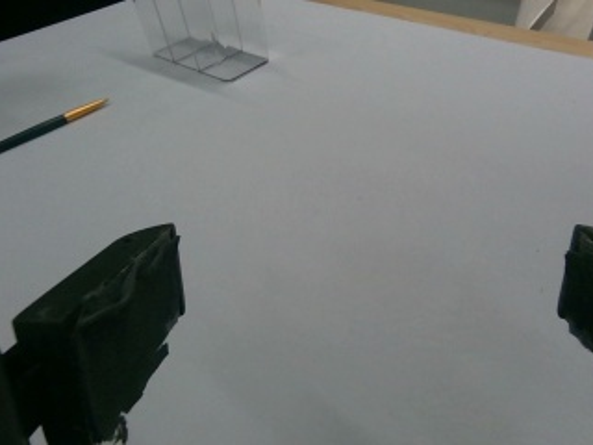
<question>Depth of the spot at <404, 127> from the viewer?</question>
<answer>12.1 inches</answer>
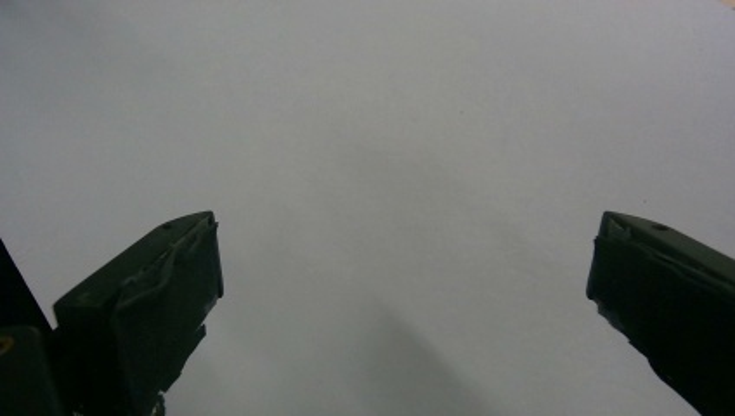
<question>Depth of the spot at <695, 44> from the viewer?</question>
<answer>11.2 inches</answer>
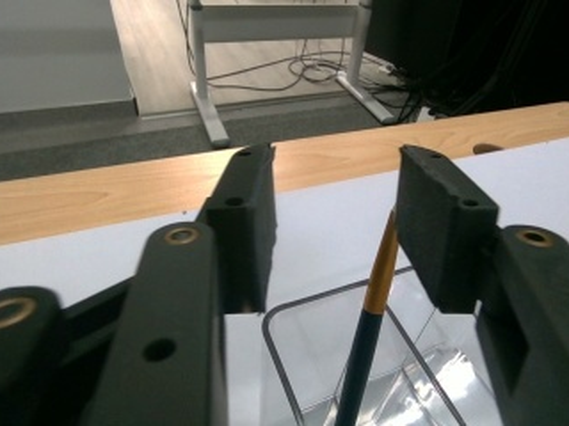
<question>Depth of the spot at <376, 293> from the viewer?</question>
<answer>4.9 inches</answer>
